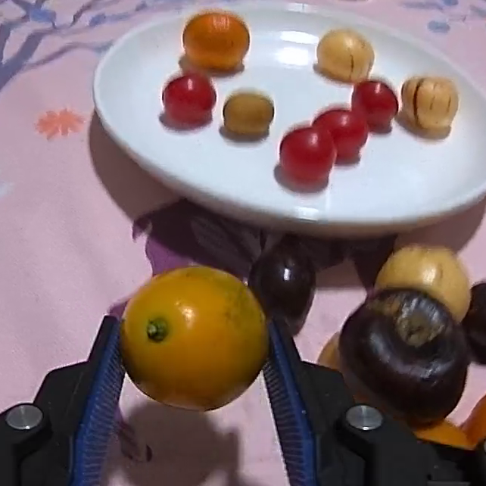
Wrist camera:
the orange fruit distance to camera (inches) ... 4
